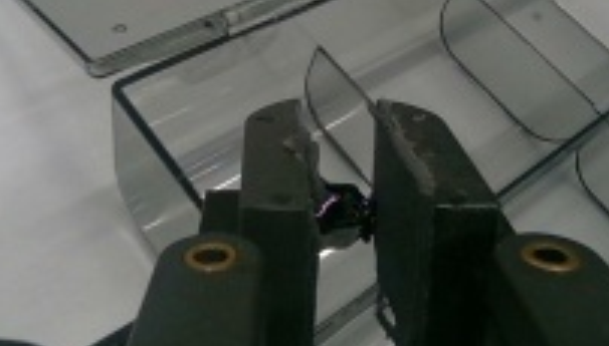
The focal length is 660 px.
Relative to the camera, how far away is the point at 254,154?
0.089m

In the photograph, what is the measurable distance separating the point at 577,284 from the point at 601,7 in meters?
0.191

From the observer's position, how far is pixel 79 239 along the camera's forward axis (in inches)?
6.22

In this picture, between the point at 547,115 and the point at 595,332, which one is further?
the point at 547,115

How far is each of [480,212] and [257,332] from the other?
0.031m

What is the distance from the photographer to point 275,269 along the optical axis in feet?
0.262

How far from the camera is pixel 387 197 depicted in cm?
9.3

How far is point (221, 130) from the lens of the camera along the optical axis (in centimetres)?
17.7

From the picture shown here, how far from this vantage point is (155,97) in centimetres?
13.7

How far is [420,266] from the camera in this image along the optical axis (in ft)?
0.267

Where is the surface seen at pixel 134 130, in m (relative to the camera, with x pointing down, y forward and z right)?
(-0.008, 0.127, -0.033)

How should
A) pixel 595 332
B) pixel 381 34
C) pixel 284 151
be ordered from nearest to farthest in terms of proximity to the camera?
pixel 595 332, pixel 284 151, pixel 381 34

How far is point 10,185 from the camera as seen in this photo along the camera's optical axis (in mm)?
160

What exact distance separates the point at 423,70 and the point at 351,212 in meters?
0.123

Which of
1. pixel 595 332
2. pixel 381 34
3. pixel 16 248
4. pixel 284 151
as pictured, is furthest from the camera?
pixel 381 34

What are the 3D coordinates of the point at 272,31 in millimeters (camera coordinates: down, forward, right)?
(-34, 154, -8)

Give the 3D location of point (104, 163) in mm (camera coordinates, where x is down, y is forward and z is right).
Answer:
(-2, 170, -53)

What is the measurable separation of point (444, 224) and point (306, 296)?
1.9cm

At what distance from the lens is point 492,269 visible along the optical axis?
0.246ft

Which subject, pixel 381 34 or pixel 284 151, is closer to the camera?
pixel 284 151

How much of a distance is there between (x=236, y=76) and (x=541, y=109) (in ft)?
0.321

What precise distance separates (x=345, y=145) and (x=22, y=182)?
8.7 centimetres
